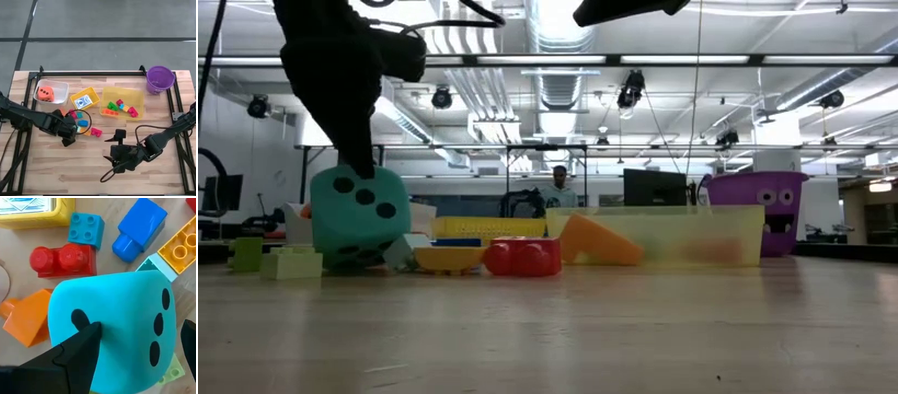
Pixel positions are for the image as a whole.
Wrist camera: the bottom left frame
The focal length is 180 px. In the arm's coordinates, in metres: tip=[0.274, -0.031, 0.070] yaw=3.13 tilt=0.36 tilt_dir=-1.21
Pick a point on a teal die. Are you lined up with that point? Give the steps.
Teal die: at (118, 328)
Spot straight below the gripper: (140, 328)
Offset right in the image ≈ -0.012 m
Offset up in the image ≈ 0.002 m
Image right, in the arm's axes = (cos(yaw), sin(yaw)) = (cos(3.13), sin(3.13)) = (-1.000, 0.012)
Image up, in the arm's axes = (-sin(yaw), cos(yaw)) = (-0.012, -1.000)
Move = offset right × image right + offset up × image up = -0.012 × (-1.000, 0.012) + 0.002 × (-0.012, -1.000) = (0.012, -0.002) m
Goal = tip + move = (0.274, -0.031) + (0.012, -0.002) = (0.286, -0.033) m
Length of the move = √(0.012² + (-0.002)²) = 0.012 m
Lined up (within 0.02 m)? 0.012 < 0.02, so yes
